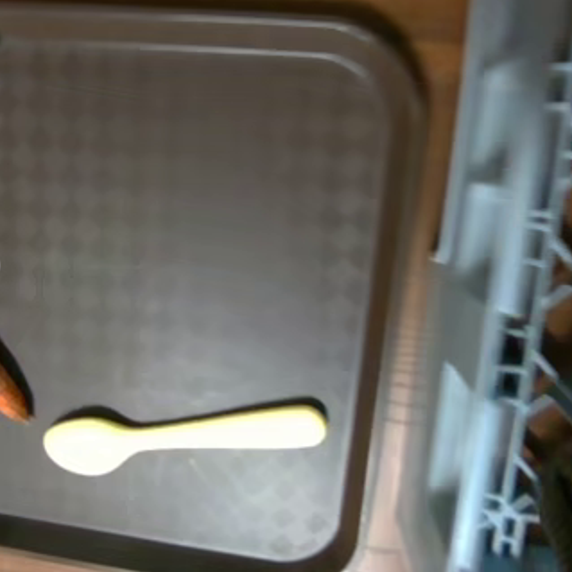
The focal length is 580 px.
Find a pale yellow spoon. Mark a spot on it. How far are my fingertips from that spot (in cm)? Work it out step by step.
Where the fingertips would meet: pixel (247, 503), depth ≈ 9.5 cm
Pale yellow spoon: pixel (88, 443), depth ≈ 32.4 cm
Ahead = object depth − fingertip depth = 32.4 − 9.5 = 22.9 cm
Right of the fingertips ≈ -8.9 cm
Down from the fingertips ≈ 5.1 cm
Total distance = √(ahead² + right² + down²) = √(22.9² + (-8.9)² + 5.1²) = 25.1 cm
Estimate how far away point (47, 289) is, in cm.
31.3
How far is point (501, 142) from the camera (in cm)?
20.2
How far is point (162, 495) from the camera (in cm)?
33.1
